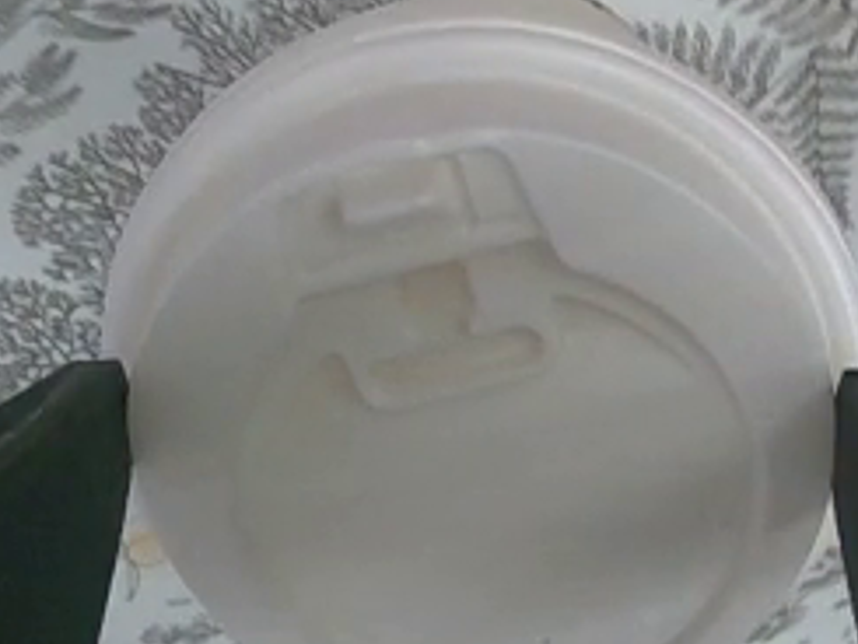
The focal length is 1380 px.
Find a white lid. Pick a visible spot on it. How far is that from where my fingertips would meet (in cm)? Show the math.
Where the fingertips would meet: pixel (481, 403), depth ≈ 14.9 cm
White lid: pixel (488, 327), depth ≈ 14.5 cm
Ahead = object depth - fingertip depth = 14.5 - 14.9 = -0.4 cm
Right of the fingertips ≈ 0.1 cm
Down from the fingertips ≈ -0.8 cm
Straight-line distance = sqrt(ahead^2 + right^2 + down^2) = sqrt((-0.4)^2 + 0.1^2 + (-0.8)^2) = 0.9 cm
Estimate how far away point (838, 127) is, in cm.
30.8
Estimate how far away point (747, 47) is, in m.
0.296
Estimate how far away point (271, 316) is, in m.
0.143
